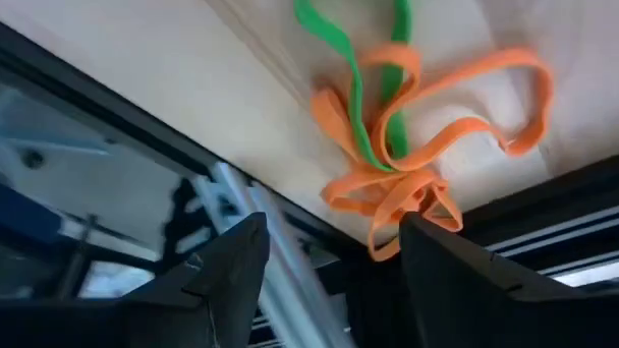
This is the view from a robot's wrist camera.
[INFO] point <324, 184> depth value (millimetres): 150
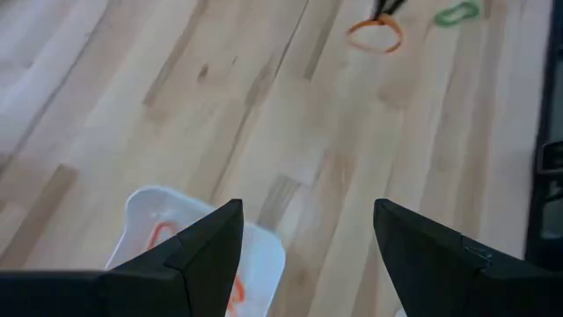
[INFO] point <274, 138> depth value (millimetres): 342
